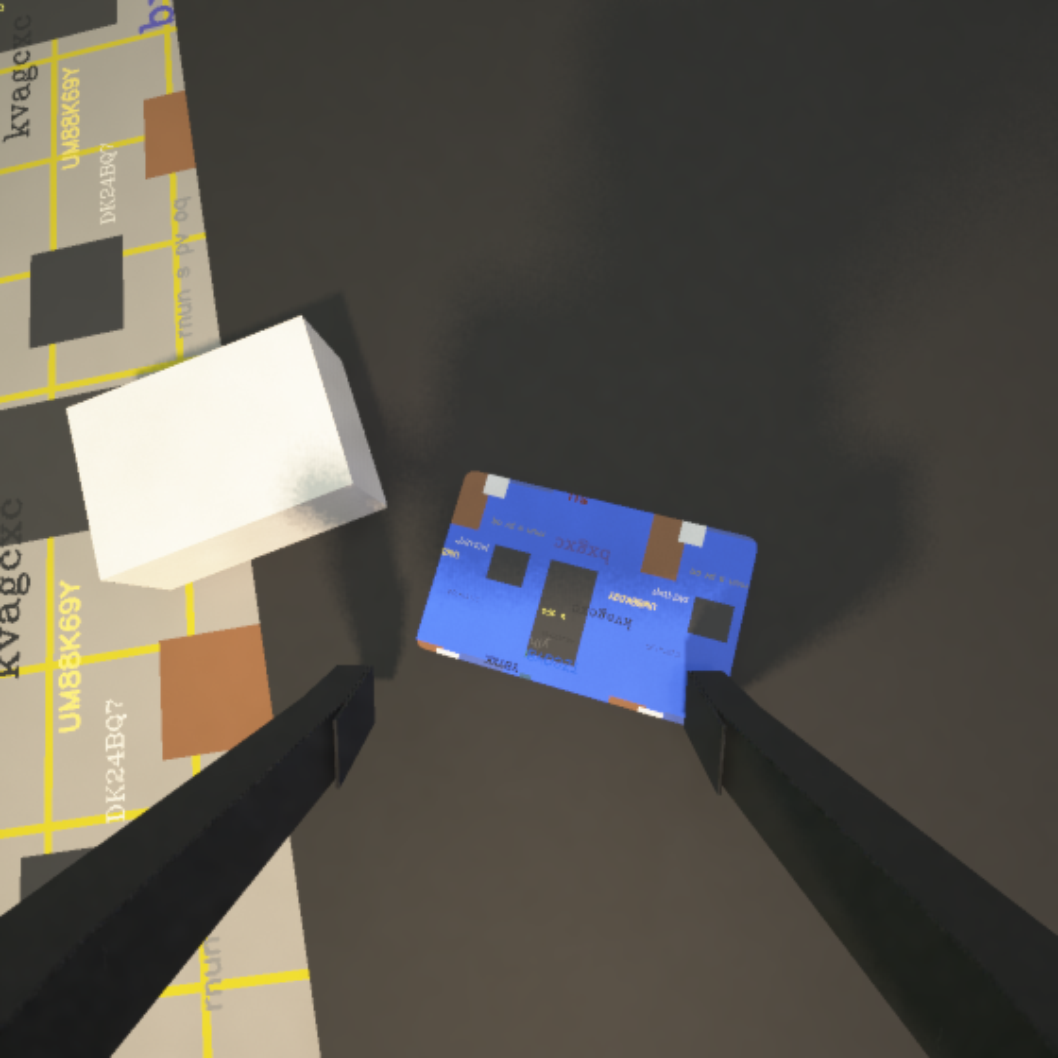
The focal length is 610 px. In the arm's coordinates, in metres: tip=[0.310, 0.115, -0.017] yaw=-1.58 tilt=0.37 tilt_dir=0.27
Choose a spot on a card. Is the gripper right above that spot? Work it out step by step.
Card: at (586, 594)
Where the gripper would land: (534, 693)
Gap right in the picture ≈ 0.015 m
Gap up in the picture ≈ 0.027 m
Picture right, in the arm's axes = (cos(yaw), sin(yaw)) = (cos(-1.58), sin(-1.58)) = (-0.009, -1.000)
Picture up, in the arm's axes = (-sin(yaw), cos(yaw)) = (1.000, -0.009)
Move = gap right · picture right + gap up · picture up = 0.015 · (-0.009, -1.000) + 0.027 · (1.000, -0.009) = (0.027, -0.015) m
Target = tip + move = (0.310, 0.115) + (0.027, -0.015) = (0.337, 0.100) m
Length of the move = √(0.027² + (-0.015)²) = 0.031 m
Lined up (within 0.02 m)? 0.031 ≥ 0.02, so no
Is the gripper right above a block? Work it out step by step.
Block: at (221, 460)
Where the gripper would land: (534, 693)
Gap right in the picture ≈ -0.082 m
Gap up in the picture ≈ 0.060 m
Picture right, in the arm's axes = (cos(yaw), sin(yaw)) = (cos(-1.58), sin(-1.58)) = (-0.009, -1.000)
Picture up, in the arm's axes = (-sin(yaw), cos(yaw)) = (1.000, -0.009)
Move = gap right · picture right + gap up · picture up = -0.082 · (-0.009, -1.000) + 0.060 · (1.000, -0.009) = (0.061, 0.081) m
Target = tip + move = (0.310, 0.115) + (0.061, 0.081) = (0.371, 0.196) m
Length of the move = √(0.061² + 0.081²) = 0.101 m
Lined up (within 0.02 m)? 0.101 ≥ 0.02, so no
